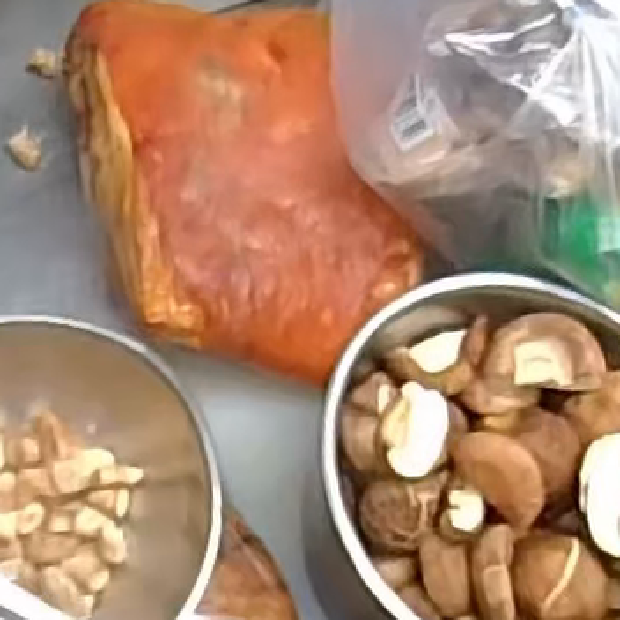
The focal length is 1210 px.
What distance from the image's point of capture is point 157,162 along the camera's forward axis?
600 mm

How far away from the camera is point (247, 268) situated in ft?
1.960

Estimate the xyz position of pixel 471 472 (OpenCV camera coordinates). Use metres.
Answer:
(0.069, 0.070, 0.545)

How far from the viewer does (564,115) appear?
1.736 ft

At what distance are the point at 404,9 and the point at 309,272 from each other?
5.66 inches

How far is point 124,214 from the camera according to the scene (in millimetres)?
597

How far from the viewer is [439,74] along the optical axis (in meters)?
0.556

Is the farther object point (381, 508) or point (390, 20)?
point (390, 20)

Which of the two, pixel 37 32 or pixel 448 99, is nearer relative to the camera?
pixel 448 99

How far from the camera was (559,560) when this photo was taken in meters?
0.540

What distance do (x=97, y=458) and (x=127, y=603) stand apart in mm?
63

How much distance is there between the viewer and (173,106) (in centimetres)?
61.2

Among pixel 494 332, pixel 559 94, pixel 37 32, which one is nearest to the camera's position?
pixel 559 94

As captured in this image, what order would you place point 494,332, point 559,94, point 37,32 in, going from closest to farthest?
point 559,94
point 494,332
point 37,32

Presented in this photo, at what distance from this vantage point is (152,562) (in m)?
0.544

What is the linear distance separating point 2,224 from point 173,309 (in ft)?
0.537

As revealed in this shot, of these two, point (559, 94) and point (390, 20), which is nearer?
point (559, 94)

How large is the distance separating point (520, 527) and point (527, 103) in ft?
0.604

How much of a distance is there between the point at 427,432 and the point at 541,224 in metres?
0.106

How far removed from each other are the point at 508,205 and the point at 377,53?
0.363ft

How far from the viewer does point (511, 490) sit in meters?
0.543

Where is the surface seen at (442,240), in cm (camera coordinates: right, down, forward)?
(6.4, -3.4, 59.4)

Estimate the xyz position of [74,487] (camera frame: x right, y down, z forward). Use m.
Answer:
(-0.106, 0.079, 0.545)
